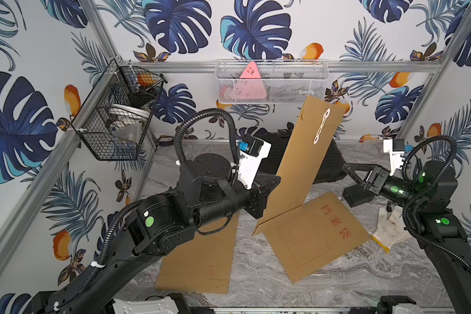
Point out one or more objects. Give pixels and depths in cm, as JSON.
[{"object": "brown kraft file bag", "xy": [206, 268], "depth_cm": 86.1}, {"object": "brown file bag stack", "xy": [303, 239], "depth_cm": 93.0}, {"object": "black round tape roll", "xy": [164, 140], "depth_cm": 123.1}, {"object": "black wire basket", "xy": [131, 94], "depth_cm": 99.3}]
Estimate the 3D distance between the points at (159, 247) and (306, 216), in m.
0.705
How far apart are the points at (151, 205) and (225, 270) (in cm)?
55.4
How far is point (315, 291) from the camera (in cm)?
82.3
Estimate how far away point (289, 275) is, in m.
0.851
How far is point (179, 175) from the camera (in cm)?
37.6
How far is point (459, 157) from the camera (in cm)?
87.3
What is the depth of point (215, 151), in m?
1.203
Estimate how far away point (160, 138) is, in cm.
125.7
